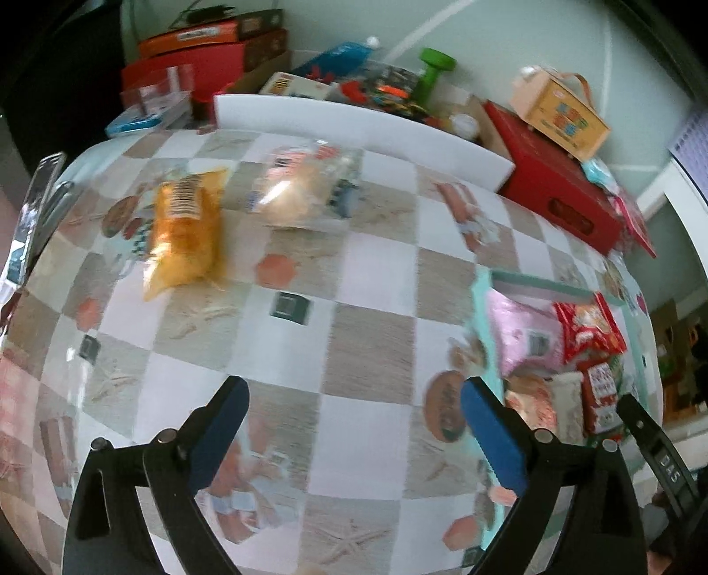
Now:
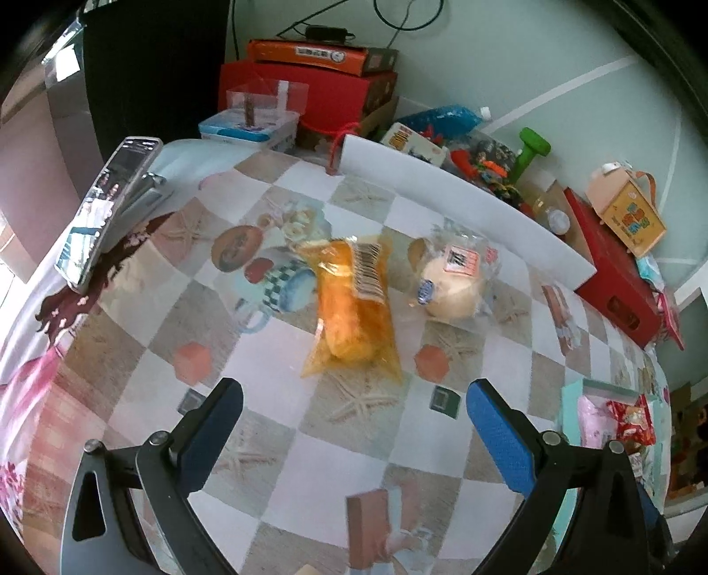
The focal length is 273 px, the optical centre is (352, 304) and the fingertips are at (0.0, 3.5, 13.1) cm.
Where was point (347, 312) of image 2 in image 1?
[163, 233]
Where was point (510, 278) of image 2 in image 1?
[386, 179]
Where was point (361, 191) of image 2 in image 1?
[225, 139]
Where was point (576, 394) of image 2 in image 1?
[484, 289]
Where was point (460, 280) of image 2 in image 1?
[281, 181]
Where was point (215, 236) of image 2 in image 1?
[105, 213]
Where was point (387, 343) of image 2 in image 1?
[207, 255]
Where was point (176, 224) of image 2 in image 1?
[76, 213]
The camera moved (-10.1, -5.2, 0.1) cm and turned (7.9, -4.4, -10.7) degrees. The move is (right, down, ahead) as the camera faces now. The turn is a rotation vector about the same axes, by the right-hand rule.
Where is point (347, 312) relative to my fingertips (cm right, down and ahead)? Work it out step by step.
Match in image 1: (163, 233)
Lens distortion: too large to triangulate
Estimated depth: about 15.7 cm
Right of the camera = (x - centre x) * depth / focal length = (347 - 352) * 15.7 / 273 = -0.3 cm
Down from the camera = (y - centre y) * depth / focal length = (312 - 304) * 15.7 / 273 = 0.5 cm
From the fingertips = (right, down, depth) - fingertips = (-0.3, 0.5, 15.7) - (0.0, 3.5, 13.1) = (-0.3, -3.0, 2.6) cm
Between the fingers? no
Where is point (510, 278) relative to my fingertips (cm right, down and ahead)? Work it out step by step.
Match in image 1: (386, 179)
Lens distortion: too large to triangulate
Estimated depth: about 26.8 cm
Right of the camera: about 17.7 cm
Down from the camera: about -2.9 cm
From the fingertips = (right, down, depth) - fingertips = (17.7, -2.9, 26.8) - (0.0, 3.5, 13.1) = (17.7, -6.4, 13.7) cm
Between the fingers? no
